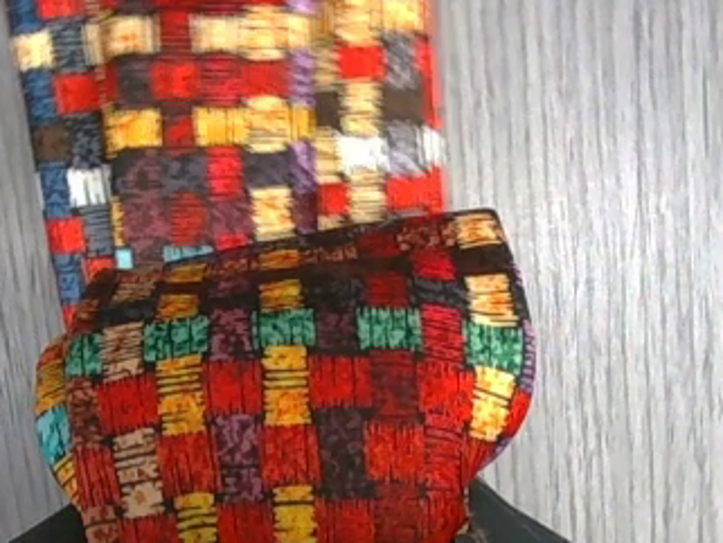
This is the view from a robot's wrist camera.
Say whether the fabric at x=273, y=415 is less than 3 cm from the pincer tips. No.
